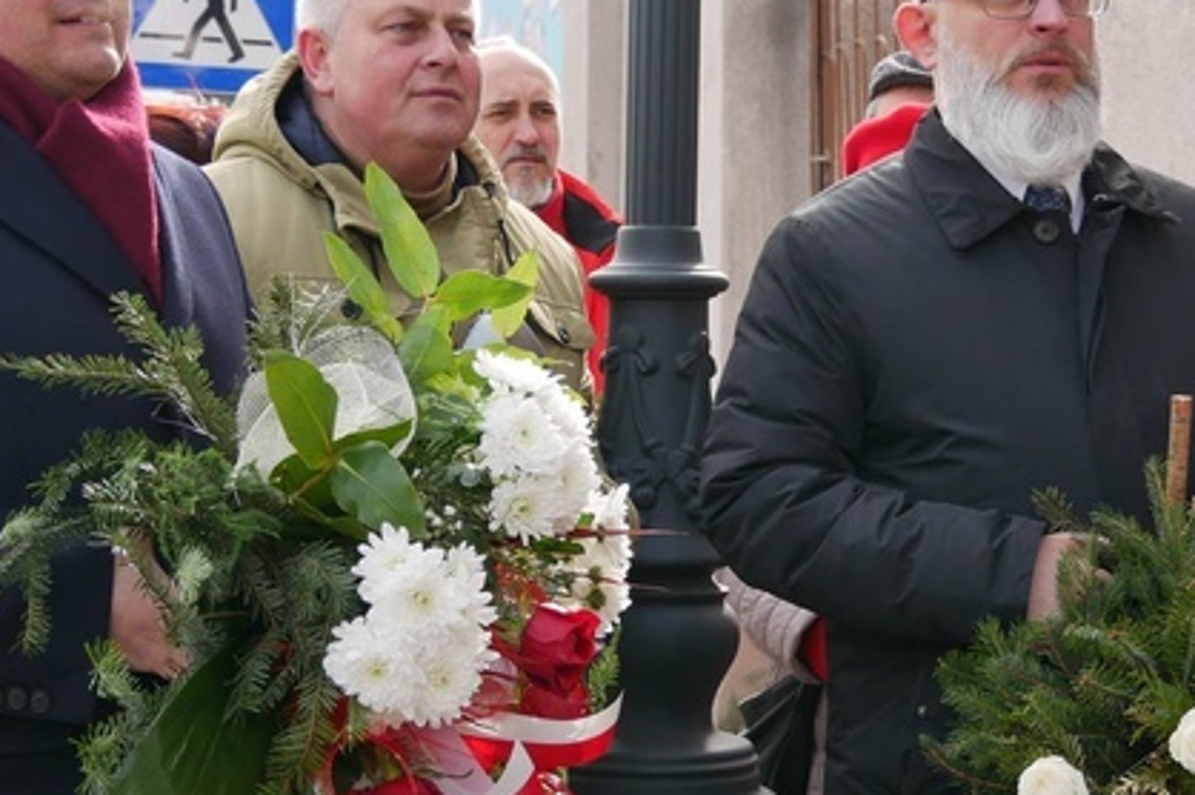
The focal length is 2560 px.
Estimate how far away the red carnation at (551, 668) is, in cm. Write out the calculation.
Endpoints: (556, 604), (556, 720)
Actual size: about 13.2 cm
Size in pixels = 720 - 604 = 116 px
Distance from the camera = focal length * actual size / size in pixels = 2560 * 13.2 / 116 = 291.3 cm
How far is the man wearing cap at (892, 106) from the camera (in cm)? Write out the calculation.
Endpoints: (904, 51), (852, 175)
Actual size: about 30.6 cm
Size in pixels = sqrt((904 - 852)^2 + (175 - 51)^2) = 134 px
Distance from the camera = focal length * actual size / size in pixels = 2560 * 30.6 / 134 = 584.6 cm
